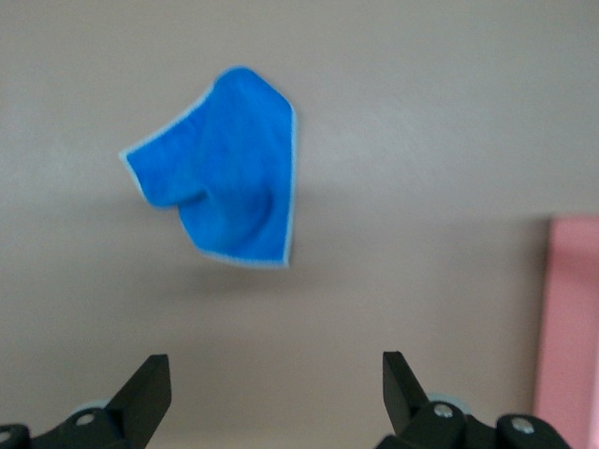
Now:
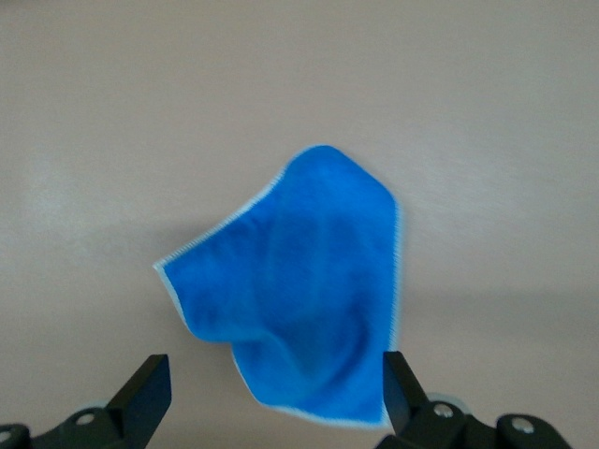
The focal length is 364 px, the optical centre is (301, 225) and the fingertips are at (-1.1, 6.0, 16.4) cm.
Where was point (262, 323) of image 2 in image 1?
[201, 190]
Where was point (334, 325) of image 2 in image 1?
[250, 194]
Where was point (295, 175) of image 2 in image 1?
[221, 88]
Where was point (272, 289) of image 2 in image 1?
[207, 169]
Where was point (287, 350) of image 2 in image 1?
[219, 207]
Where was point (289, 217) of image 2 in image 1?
[218, 118]
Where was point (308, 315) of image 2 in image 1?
[232, 186]
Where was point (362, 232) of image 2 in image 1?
[268, 129]
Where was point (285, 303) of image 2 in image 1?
[215, 178]
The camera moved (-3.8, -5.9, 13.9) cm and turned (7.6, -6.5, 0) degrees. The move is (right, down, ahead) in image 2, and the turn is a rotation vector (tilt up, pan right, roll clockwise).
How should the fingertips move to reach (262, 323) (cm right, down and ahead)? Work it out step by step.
Same point in image 1: (201, 190)
Lens distortion: small
Without the rotation = (201, 190) rotated by (-7.6, 6.5, 0) degrees = (245, 239)
Shift in y = 239 - 323 = -84 px
Pixels from centre = 239 - 225 = 14 px
Depth = (focal length · move down - pixels from centre · move ahead) / shift = (364 · (-5.9) - 14 · 13.9) / (-84) = (-2147.6 - 194.6) / (-84) = -2342.2 / (-84) = 27.9 cm
Right of the camera = (x - centre x) · depth / focal length = (262 - 301) · 27.9 / 364 = -3.0 cm
Down from the camera = (y - centre y) · depth / focal length = (323 - 225) · 27.9 / 364 = 7.5 cm
From the fingertips = (right, down, depth) - fingertips = (-3.0, 7.5, 27.9) - (-1.1, 6.0, 16.4) = (-1.9, 1.5, 11.5) cm
Between the fingers? no
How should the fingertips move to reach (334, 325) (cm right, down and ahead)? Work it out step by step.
Same point in image 1: (250, 194)
Lens distortion: small
Without the rotation = (250, 194) rotated by (-7.6, 6.5, 0) degrees = (292, 242)
Shift in y = 242 - 325 = -83 px
Pixels from centre = 242 - 225 = 17 px
Depth = (focal length · move down - pixels from centre · move ahead) / shift = (364 · (-5.9) - 17 · 13.9) / (-83) = (-2147.6 - 236.3) / (-83) = -2383.9 / (-83) = 28.7 cm
Right of the camera = (x - centre x) · depth / focal length = (334 - 301) · 28.7 / 364 = 2.6 cm
Down from the camera = (y - centre y) · depth / focal length = (325 - 225) · 28.7 / 364 = 7.9 cm
From the fingertips = (right, down, depth) - fingertips = (2.6, 7.9, 28.7) - (-1.1, 6.0, 16.4) = (3.7, 1.9, 12.3) cm
Between the fingers? no
